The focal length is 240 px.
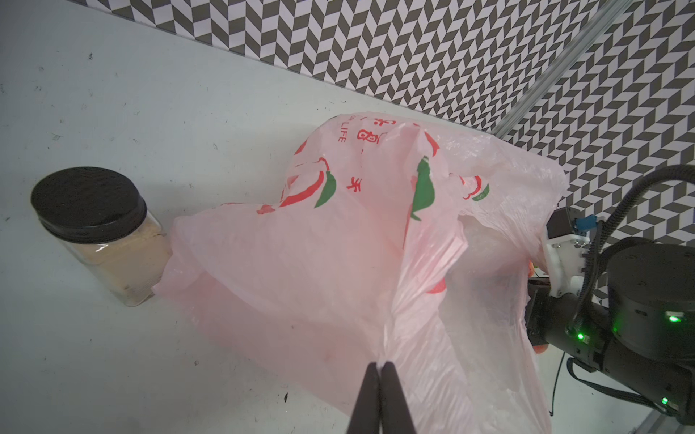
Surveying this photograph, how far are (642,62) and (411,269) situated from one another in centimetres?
78.9

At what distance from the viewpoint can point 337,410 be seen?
0.757 feet

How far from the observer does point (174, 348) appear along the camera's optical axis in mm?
204

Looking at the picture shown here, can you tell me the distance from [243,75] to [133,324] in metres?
0.390

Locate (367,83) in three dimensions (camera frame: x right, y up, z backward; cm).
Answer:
(-0.5, 32.5, -54.9)

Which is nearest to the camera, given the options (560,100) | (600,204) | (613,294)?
(613,294)

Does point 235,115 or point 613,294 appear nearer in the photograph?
point 613,294

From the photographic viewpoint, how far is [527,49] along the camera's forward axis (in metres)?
0.584

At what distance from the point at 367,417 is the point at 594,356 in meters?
0.261

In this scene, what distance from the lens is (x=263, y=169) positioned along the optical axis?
1.098ft

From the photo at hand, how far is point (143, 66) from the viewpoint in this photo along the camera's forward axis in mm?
331

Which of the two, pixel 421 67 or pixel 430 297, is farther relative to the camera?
pixel 421 67

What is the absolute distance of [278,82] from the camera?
17.54 inches

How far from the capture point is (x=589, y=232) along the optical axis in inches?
9.87

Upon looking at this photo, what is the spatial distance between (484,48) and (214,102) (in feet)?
1.891

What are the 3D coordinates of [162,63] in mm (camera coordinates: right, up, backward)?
(-299, 231, -348)

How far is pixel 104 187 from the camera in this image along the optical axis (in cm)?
14.4

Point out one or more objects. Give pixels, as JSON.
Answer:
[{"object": "clear jar", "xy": [101, 232]}]
